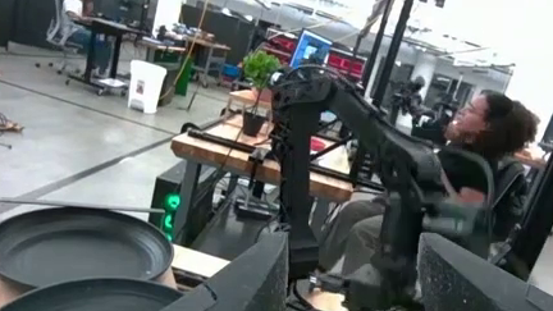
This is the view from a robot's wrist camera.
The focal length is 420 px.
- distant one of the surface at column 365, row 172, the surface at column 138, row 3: the surface at column 138, row 3
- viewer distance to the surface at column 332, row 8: 4.83 m
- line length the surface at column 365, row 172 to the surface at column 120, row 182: 2.15 m
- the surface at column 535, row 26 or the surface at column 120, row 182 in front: the surface at column 120, row 182
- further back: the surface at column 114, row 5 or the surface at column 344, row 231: the surface at column 114, row 5
